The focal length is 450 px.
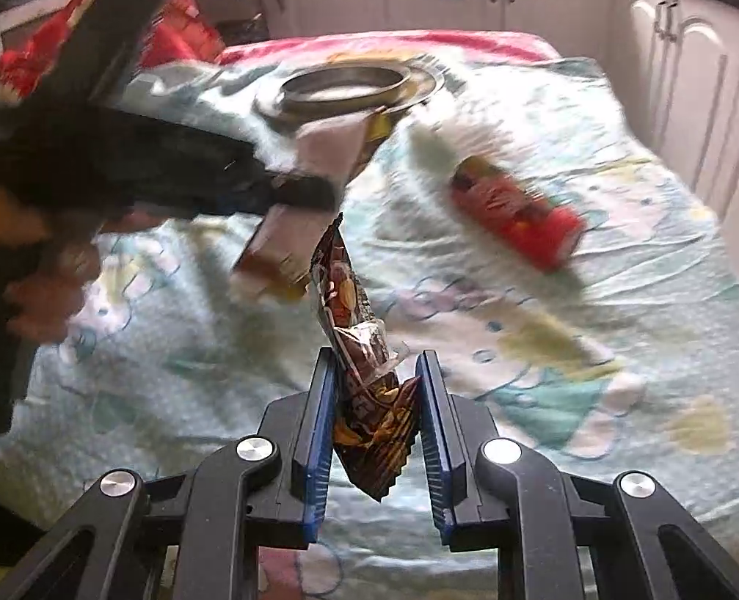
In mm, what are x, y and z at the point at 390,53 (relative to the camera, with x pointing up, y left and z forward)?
(369, -30, 603)

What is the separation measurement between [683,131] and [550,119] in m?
0.88

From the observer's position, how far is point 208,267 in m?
0.26

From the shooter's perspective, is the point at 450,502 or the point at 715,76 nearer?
the point at 450,502

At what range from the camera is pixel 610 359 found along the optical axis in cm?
19.1

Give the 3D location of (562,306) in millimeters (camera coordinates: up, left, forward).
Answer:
(-5, -100, 219)

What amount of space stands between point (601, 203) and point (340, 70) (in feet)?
1.15

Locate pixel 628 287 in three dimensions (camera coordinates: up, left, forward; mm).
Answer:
(4, -144, 222)

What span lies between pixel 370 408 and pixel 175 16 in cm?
64.5

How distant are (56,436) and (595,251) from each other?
31.8cm

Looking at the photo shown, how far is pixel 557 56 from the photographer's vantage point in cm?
58.1

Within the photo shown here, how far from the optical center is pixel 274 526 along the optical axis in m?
0.07

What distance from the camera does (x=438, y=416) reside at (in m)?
0.10

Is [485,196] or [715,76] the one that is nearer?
[485,196]

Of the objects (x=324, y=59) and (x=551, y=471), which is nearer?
(x=551, y=471)

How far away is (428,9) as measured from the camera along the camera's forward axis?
1322mm

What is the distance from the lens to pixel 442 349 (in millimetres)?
208

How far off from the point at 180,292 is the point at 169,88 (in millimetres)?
353

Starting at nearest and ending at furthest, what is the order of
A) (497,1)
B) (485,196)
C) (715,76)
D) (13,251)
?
(13,251) → (485,196) → (715,76) → (497,1)

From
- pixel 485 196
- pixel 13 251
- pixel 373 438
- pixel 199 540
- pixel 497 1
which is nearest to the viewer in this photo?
pixel 199 540

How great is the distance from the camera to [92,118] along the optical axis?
12.3 cm

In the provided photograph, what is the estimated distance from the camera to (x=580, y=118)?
37.0cm

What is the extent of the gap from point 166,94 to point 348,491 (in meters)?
0.48
